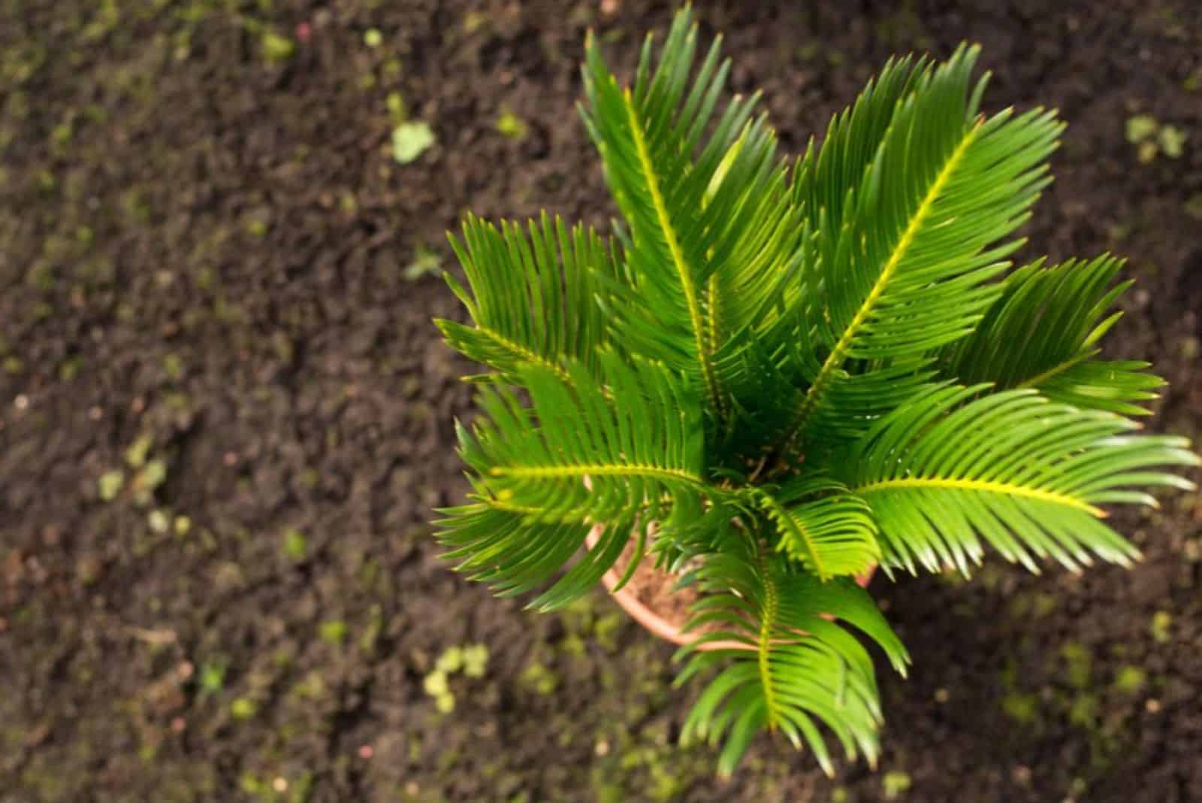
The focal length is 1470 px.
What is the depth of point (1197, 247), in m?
1.077
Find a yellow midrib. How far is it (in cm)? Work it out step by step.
Location: (874, 292)
Endpoints: (785, 451), (977, 124)
Span in the image = sqrt((977 - 785)^2 + (451 - 124)^2) = 379 px
Physical span: about 18.1 cm
Depth = focal length * physical span / span in the image = 1470 * 18.1 / 379 = 70.2 cm
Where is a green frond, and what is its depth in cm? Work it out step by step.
Location: (919, 231)
Endpoints: (789, 451), (977, 50)
Span in the image = sqrt((977 - 789)^2 + (451 - 50)^2) = 443 px
Physical span: about 20.1 cm
Depth = focal length * physical span / span in the image = 1470 * 20.1 / 443 = 66.7 cm
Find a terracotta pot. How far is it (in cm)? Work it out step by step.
Location: (650, 613)
Endpoints: (607, 589), (867, 587)
Span in the image = sqrt((867 - 607)^2 + (589 - 587)^2) = 260 px
Physical span: about 15.7 cm
Depth = focal length * physical span / span in the image = 1470 * 15.7 / 260 = 88.8 cm
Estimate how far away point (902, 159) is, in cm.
65.4
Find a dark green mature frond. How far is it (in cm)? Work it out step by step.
Location: (689, 206)
Endpoints: (678, 14), (721, 419)
Span in the image = sqrt((721 - 678)^2 + (419 - 14)^2) = 407 px
Physical span: about 18.8 cm
Depth = focal length * physical span / span in the image = 1470 * 18.8 / 407 = 67.9 cm
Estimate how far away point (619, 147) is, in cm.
63.0
